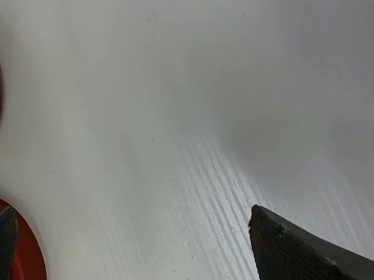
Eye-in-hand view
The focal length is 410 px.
Seen from the wrist camera, the lid at 31,273 is offset from the fingertips by 7 cm to the left.
Only counting the approach direction, the lid at 31,273 is forward of the fingertip plane by 5 cm.
